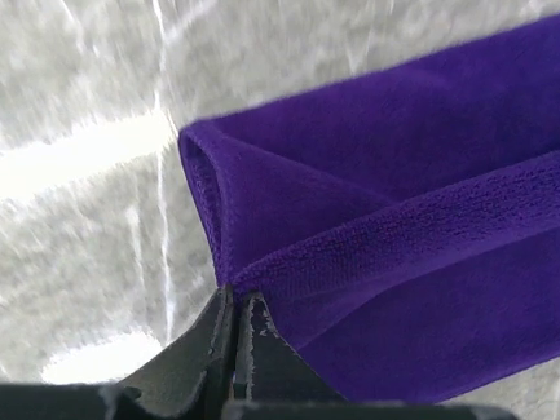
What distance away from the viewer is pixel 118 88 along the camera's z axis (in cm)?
21.3

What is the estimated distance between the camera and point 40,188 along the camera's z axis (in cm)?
21.2

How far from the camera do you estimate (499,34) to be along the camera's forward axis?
0.234 meters

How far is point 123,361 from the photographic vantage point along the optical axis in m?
0.223

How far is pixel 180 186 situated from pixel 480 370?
0.165 metres

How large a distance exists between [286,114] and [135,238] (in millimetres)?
85

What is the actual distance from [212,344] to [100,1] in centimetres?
16.9

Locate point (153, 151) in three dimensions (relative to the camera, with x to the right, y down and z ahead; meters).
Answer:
(-0.055, -0.025, 0.218)

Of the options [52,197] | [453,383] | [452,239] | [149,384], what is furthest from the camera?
[453,383]

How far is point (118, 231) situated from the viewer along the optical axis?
0.716 ft

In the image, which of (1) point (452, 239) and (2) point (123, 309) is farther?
(2) point (123, 309)

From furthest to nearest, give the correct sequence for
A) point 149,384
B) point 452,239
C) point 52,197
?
point 52,197 > point 452,239 > point 149,384

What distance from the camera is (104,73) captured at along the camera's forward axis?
212mm

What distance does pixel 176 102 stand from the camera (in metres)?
0.217

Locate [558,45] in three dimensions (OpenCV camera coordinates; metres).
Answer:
(0.126, -0.074, 0.236)

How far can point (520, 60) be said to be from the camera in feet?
0.771

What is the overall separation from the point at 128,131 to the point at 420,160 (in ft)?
0.422

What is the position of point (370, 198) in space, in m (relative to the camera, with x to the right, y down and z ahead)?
(0.039, -0.005, 0.220)

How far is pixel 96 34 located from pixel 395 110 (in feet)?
0.430

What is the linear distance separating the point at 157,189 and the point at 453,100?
137mm

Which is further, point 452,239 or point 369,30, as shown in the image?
point 369,30

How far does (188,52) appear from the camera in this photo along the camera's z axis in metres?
0.216

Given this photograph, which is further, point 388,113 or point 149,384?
point 388,113
